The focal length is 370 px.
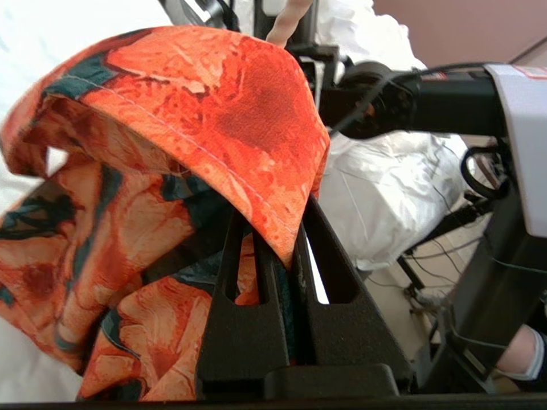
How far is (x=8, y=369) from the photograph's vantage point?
12.70 inches

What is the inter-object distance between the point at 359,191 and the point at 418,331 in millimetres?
1086

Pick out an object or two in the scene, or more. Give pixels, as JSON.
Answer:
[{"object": "cloth", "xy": [195, 131]}]

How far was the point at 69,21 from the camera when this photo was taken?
595 mm

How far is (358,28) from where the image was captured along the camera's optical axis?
1.132 meters

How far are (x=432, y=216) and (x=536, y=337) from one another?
454 millimetres

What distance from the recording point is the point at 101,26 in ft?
2.093

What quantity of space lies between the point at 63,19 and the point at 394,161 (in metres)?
0.940

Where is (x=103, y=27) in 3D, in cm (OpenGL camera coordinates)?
(-30.8, 32.2, -64.2)

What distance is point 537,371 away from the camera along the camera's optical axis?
1155mm

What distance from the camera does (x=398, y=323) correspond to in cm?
180.4

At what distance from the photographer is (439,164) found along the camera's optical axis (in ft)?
4.240

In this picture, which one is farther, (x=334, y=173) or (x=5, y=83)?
(x=334, y=173)

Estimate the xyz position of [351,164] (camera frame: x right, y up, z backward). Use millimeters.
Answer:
(233, 123, -1143)

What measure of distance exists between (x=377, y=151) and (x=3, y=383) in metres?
1.056

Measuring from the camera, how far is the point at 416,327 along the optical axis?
6.169 feet
